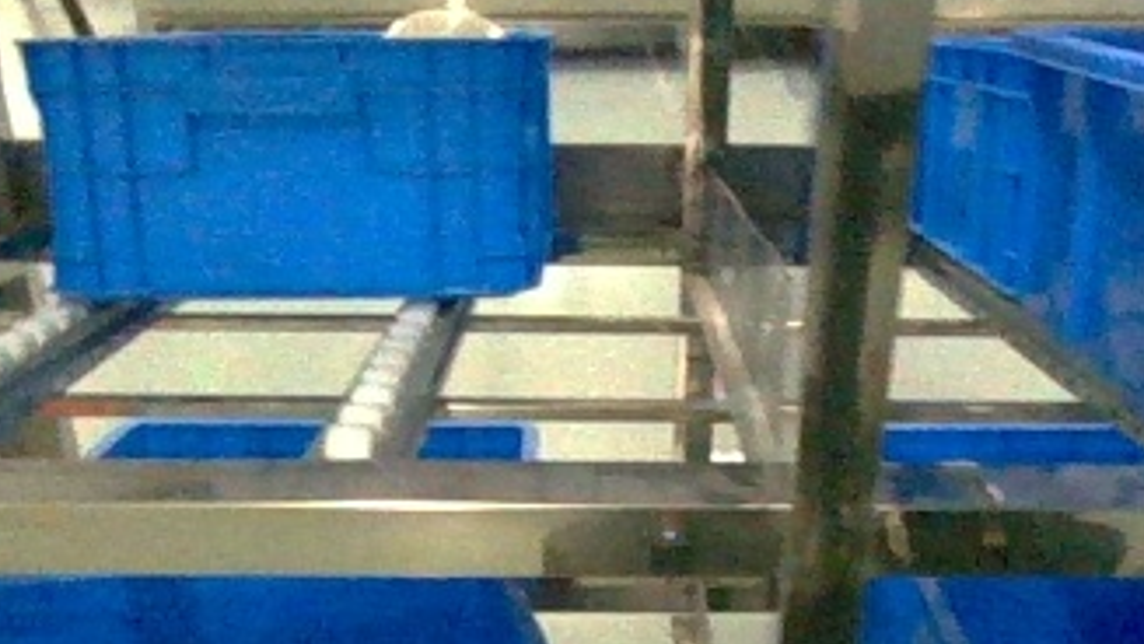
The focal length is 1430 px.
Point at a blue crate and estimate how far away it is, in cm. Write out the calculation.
Pixel: (222, 166)
Endpoints: (288, 33), (288, 295)
Size in the image = 295 - 33 = 262 px
Actual size ~ 16.0 cm
Depth = focal length * actual size / size in the image = 1430 * 16.0 / 262 = 87.3 cm
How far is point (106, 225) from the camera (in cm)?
88.4
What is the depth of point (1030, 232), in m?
0.886
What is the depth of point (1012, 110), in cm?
90.8
